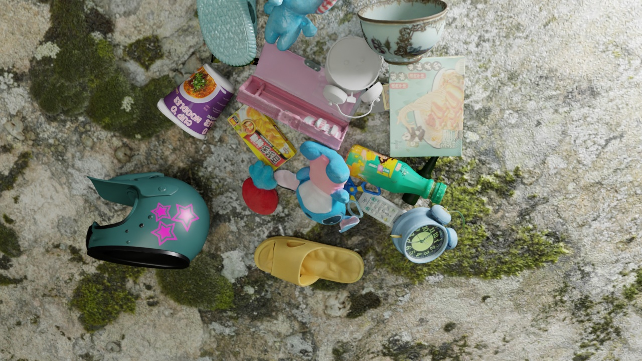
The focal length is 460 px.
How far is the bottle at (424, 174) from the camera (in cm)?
97.9
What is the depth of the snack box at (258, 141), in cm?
100.9
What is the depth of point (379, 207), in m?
1.01
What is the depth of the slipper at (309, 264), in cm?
106.3
